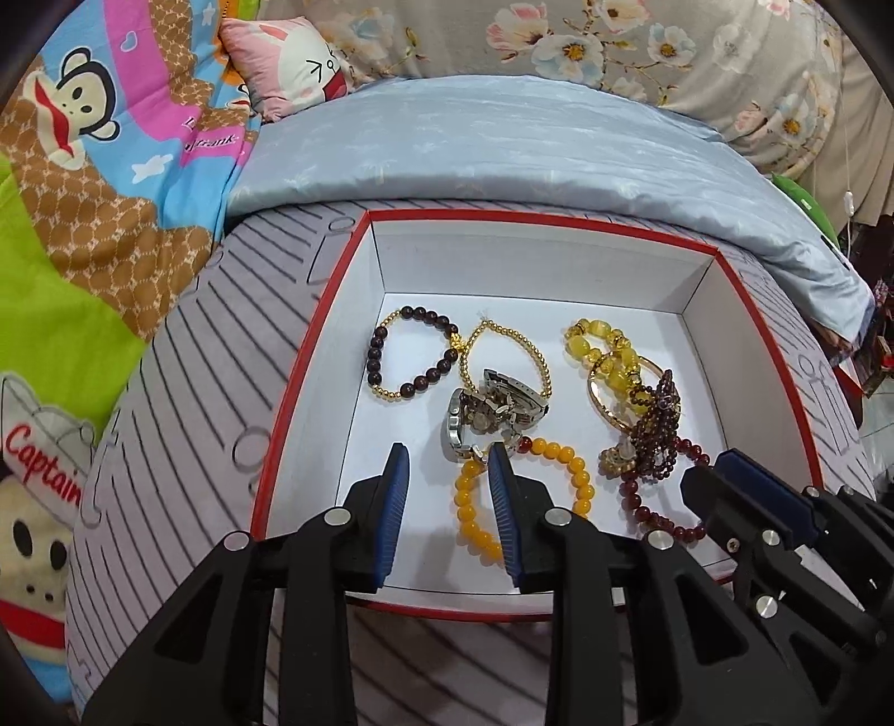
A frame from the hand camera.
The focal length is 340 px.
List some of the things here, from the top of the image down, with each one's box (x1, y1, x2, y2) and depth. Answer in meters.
1. light blue blanket: [227, 76, 872, 341], 0.381 m
2. white box with red rim: [251, 209, 822, 620], 0.206 m
3. dark red bead bracelet: [365, 305, 459, 400], 0.178 m
4. gold bangle: [451, 319, 552, 399], 0.195 m
5. dark red bead bracelet: [619, 437, 710, 544], 0.139 m

